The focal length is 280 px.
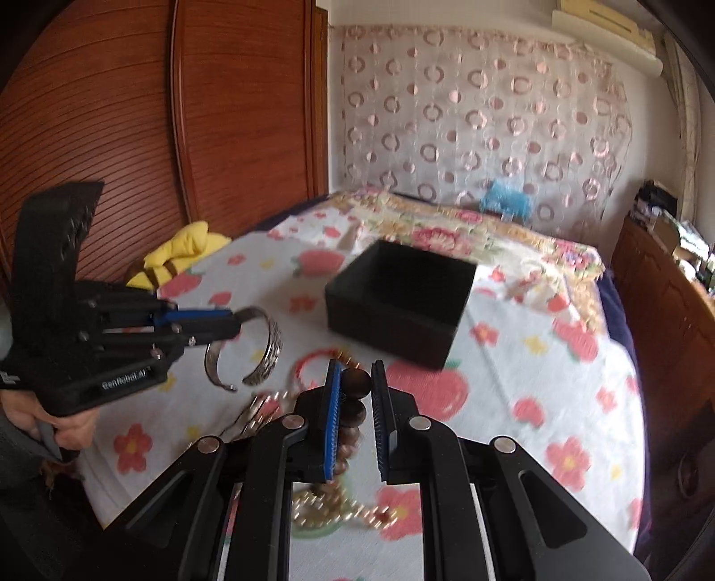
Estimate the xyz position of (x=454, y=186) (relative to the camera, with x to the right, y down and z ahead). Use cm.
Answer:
(74.7, -87.3, 187.1)

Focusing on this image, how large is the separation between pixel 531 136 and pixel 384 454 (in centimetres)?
212.4

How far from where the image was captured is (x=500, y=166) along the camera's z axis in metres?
1.621

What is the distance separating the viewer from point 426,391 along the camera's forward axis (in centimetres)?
23.2

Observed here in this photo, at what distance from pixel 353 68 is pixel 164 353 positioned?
2410 millimetres

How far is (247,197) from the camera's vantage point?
1022 mm

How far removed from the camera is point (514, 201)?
164.4 centimetres

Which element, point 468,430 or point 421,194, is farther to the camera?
point 421,194

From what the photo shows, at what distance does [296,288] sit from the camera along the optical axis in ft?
1.168

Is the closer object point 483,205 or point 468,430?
point 468,430

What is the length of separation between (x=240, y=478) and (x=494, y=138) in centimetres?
214.1

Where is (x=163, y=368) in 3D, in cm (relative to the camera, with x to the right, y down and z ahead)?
(-10.2, 3.6, 11.7)

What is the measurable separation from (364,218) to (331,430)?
1.195 m

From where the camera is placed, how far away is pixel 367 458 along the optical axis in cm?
18.6

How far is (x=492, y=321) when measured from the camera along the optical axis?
0.990 feet

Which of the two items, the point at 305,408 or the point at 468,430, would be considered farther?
the point at 468,430

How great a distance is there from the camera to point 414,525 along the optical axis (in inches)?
5.52
